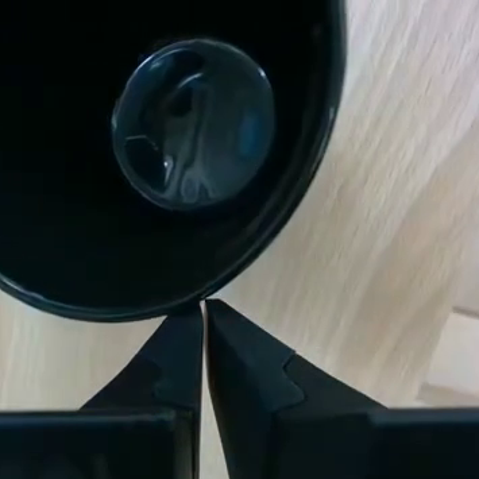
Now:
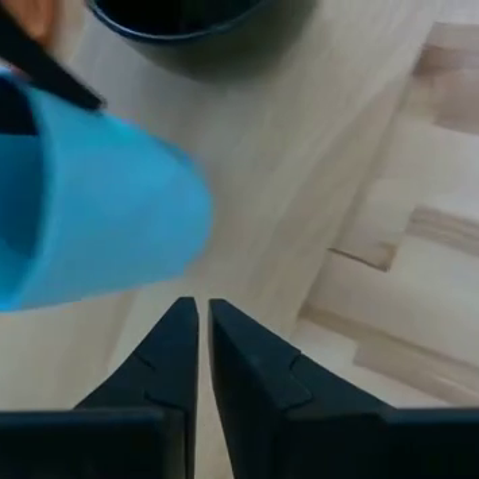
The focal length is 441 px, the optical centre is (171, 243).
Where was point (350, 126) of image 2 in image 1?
[456, 145]
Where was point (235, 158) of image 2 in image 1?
hidden
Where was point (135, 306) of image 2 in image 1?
hidden
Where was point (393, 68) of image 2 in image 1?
out of view
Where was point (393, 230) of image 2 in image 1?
out of view
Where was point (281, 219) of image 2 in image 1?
[366, 291]
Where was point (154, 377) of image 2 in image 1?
on the gripper
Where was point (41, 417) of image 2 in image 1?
on the gripper
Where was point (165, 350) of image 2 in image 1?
on the gripper
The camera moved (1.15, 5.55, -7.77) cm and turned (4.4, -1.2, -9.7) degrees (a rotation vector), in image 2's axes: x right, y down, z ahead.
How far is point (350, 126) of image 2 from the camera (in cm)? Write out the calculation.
In image 1: (456, 145)
Lens distortion: small
Corrected for the turn = (456, 145) rotated by (-4.4, 1.2, 9.7) degrees = (476, 229)
Disparity in x = 476 - 350 = 126 px
Pixels from centre = 476 - 171 = 305 px
Depth = (focal length * move right - pixels from centre * move ahead) / disparity = (441 * 1.15 - 305 * (-7.77)) / 126 = (507.15 - (-2369.85)) / 126 = 2877 / 126 = 22.8 cm
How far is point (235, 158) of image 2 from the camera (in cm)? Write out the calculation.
In image 1: hidden, so can't triangulate
Depth by eye ~ 24.8 cm
